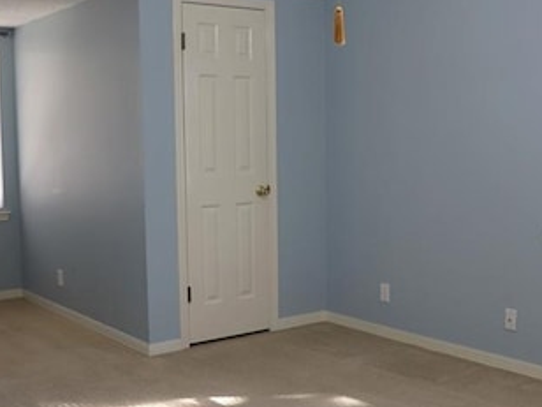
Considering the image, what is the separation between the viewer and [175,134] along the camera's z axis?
4889 millimetres

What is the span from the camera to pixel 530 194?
170 inches

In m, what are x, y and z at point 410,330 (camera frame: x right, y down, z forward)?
(0.84, 0.76, 5.02)

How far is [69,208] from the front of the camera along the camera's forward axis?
574 cm

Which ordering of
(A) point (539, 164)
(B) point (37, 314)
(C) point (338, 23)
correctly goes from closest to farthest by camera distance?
1. (C) point (338, 23)
2. (A) point (539, 164)
3. (B) point (37, 314)

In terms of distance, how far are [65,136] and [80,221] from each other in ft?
1.98

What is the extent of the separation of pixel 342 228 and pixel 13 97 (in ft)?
9.37

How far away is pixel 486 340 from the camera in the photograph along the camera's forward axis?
458 cm

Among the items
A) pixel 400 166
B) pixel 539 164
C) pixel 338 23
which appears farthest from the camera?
pixel 400 166

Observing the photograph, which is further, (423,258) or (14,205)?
(14,205)

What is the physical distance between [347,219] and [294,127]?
682 millimetres

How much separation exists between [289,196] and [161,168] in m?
0.97

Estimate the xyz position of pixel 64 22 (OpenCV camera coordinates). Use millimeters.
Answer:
(-1400, -1224, 5658)

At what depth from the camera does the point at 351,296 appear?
17.9 ft

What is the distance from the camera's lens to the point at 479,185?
4.56 metres

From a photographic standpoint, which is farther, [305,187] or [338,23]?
[305,187]

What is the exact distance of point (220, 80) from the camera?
16.6 ft

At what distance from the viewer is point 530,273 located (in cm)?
434

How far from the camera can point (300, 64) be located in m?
5.42

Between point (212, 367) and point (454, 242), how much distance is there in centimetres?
153

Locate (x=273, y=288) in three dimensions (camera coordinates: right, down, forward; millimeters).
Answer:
(16, 548, 5387)

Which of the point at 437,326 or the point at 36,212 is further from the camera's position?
the point at 36,212

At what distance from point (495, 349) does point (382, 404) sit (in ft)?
3.07
